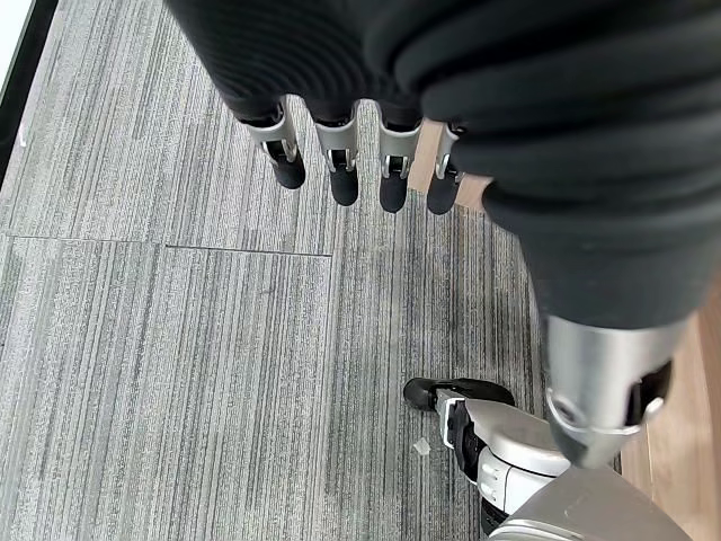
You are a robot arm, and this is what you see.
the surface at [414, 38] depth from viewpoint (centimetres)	6
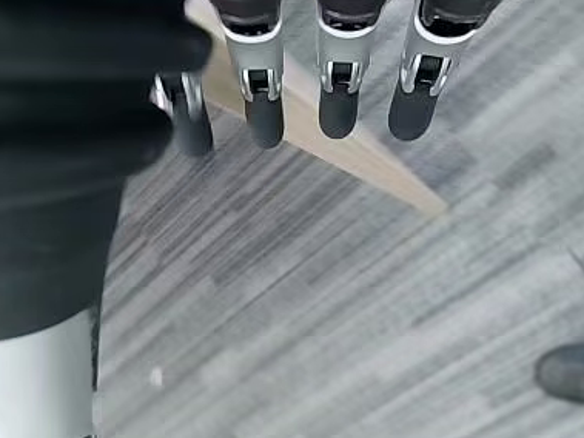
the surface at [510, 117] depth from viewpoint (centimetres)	59
